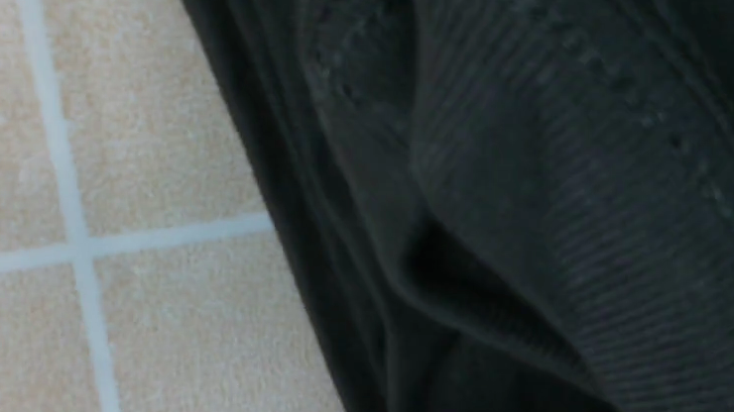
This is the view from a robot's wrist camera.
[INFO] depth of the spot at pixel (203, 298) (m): 0.131
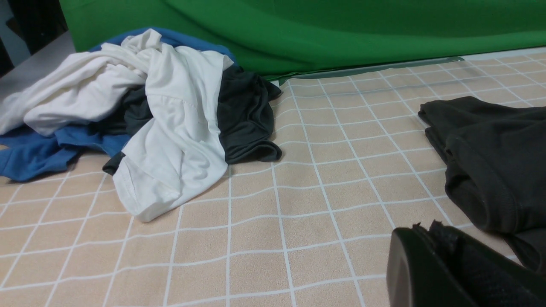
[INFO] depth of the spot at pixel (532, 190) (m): 0.301
